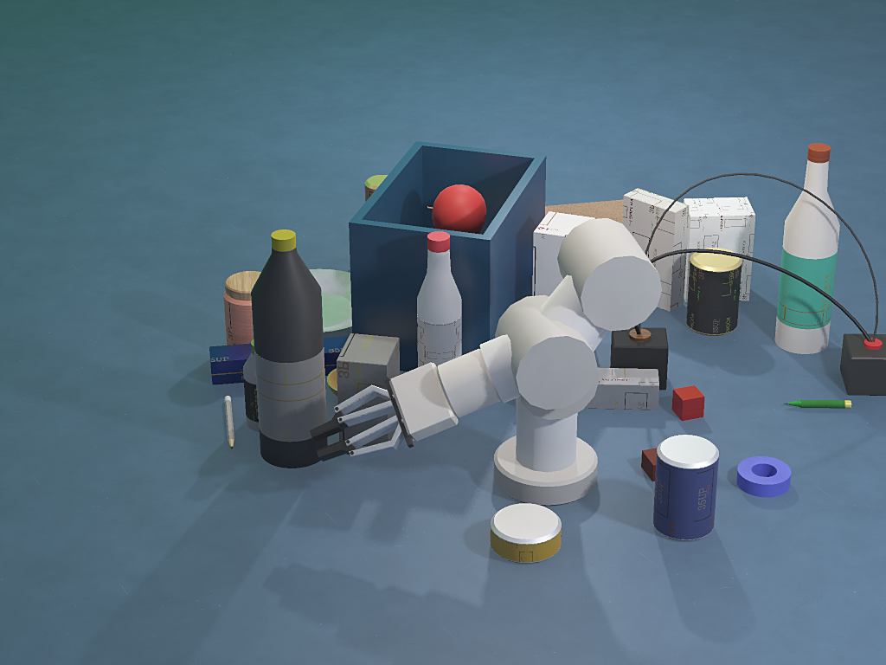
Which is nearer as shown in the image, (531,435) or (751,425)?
(531,435)

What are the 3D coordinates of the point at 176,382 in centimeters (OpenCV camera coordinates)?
(-37.0, 6.9, 266.5)

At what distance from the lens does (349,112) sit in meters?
3.553

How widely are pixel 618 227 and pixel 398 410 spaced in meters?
0.348

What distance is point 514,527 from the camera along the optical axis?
2279 mm

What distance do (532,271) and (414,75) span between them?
1010 millimetres

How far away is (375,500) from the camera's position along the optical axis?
239.6 cm

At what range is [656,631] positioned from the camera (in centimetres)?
215.6

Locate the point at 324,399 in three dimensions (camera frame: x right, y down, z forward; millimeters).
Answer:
(-152, 86, 2458)

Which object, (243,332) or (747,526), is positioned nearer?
(747,526)

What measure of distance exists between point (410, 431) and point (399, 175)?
0.564m

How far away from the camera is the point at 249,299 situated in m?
2.670

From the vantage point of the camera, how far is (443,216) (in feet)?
8.875

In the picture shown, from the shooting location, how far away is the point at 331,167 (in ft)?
10.919

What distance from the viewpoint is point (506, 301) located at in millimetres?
2688

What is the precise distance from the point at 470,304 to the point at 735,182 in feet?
2.719

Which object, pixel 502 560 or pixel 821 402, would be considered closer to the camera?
pixel 502 560

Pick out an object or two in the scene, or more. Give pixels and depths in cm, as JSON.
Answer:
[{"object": "bottle", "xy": [439, 306], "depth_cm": 255.4}, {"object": "cube", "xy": [688, 403], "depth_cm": 255.2}]
